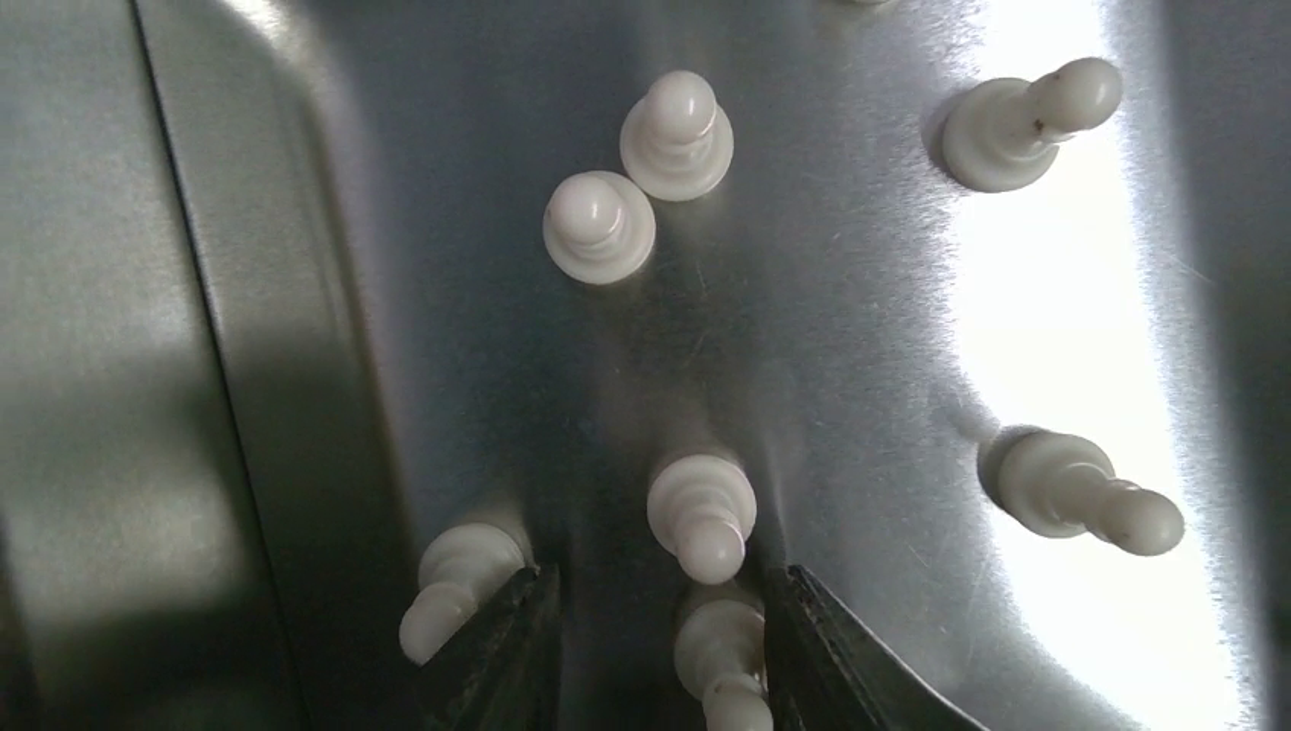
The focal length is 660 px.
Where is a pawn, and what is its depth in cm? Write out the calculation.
Location: (1010, 122)
Edge pixels: (1024, 81), (1045, 170)
Size in pixels = √((1045 - 1024)² + (170 - 81)²) = 91 px
Actual size ≈ 1.3 cm
Distance from the camera = focal length · actual size / size in pixels = 660 · 1.3 / 91 = 9.4 cm
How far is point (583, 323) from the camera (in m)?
0.099
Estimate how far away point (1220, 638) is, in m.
0.100
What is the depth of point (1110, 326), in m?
0.097
